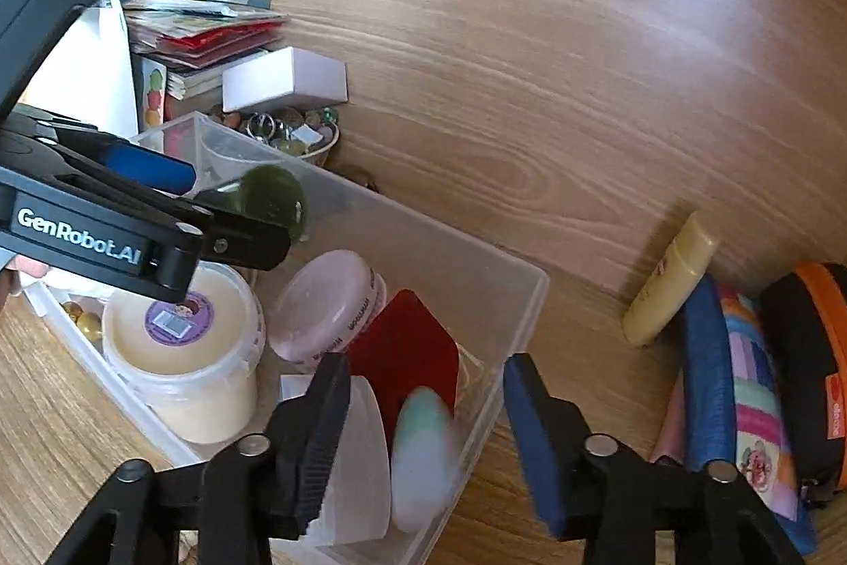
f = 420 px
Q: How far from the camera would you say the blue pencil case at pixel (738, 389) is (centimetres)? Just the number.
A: 17.4
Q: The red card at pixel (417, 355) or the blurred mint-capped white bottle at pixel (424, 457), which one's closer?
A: blurred mint-capped white bottle
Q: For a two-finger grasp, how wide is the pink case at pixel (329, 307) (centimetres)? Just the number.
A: 5.8
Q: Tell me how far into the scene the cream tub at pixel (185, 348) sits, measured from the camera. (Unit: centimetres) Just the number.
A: 13.5
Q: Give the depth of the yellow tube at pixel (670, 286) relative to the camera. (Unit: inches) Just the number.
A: 9.6
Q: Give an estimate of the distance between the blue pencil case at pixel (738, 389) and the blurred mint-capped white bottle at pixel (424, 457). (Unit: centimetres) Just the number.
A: 17.8
